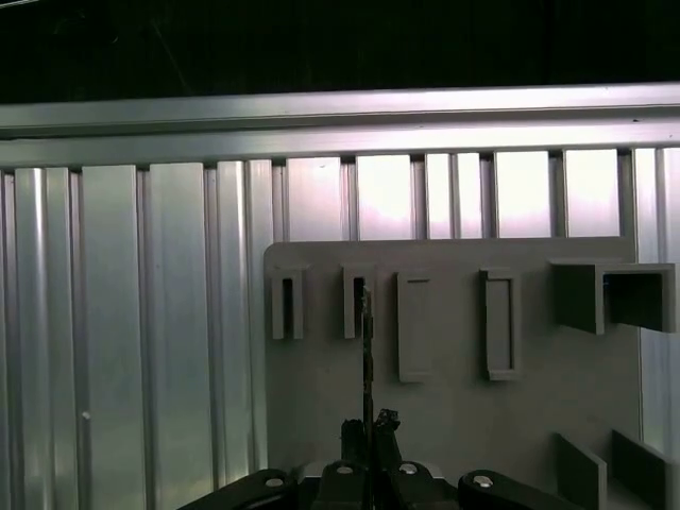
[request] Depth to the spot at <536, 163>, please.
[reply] About 238 millimetres
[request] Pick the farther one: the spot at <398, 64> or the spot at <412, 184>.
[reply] The spot at <398, 64>
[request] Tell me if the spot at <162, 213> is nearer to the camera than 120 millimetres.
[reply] No
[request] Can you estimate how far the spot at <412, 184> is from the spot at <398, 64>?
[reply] About 884 millimetres
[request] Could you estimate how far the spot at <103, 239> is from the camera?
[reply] About 240 millimetres
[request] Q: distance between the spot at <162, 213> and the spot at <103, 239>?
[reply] About 37 millimetres
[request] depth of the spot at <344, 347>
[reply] About 232 millimetres
